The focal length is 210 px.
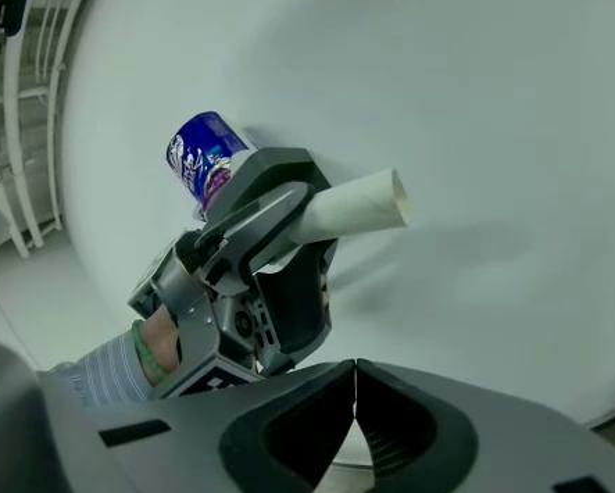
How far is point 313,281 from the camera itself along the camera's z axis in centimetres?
19.0

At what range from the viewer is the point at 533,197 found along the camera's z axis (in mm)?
146

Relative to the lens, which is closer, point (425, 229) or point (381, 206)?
point (381, 206)

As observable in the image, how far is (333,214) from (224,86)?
0.283m

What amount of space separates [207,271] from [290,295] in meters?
0.076

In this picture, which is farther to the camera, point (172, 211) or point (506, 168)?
point (172, 211)

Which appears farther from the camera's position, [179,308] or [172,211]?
[172,211]

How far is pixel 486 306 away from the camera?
215mm

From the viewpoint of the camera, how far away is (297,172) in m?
0.258

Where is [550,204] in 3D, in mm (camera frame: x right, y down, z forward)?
(265, -53, 137)

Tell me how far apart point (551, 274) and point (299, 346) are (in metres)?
0.320

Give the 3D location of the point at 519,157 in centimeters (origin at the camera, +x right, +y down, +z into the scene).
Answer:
(21.5, -10.0, 14.2)

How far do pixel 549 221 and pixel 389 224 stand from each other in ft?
0.711

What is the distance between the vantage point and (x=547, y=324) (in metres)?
0.172

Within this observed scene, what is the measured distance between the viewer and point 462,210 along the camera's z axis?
0.635ft

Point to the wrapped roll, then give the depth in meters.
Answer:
[201, 157], 0.222 meters

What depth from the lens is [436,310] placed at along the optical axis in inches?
10.01

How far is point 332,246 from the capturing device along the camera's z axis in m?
0.196
